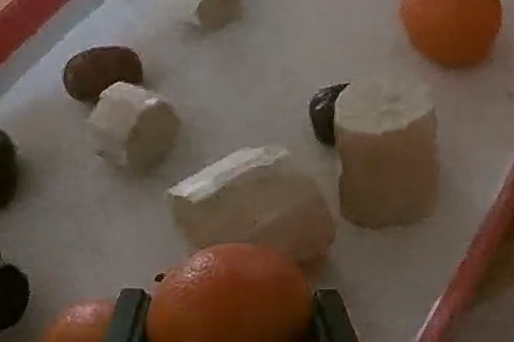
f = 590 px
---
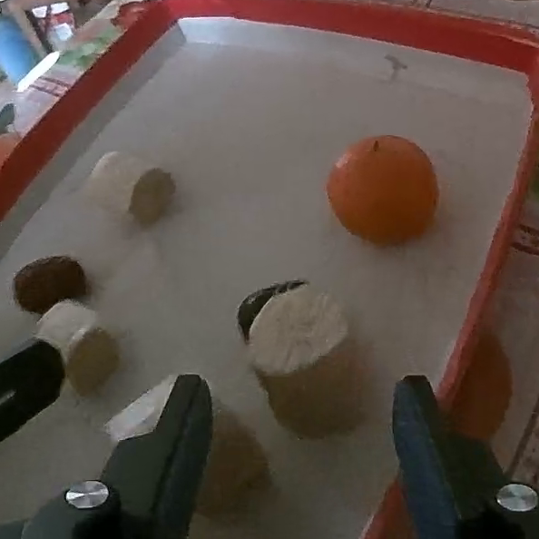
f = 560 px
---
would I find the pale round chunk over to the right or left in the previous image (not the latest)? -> right
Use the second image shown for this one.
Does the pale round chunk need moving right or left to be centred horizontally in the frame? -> right
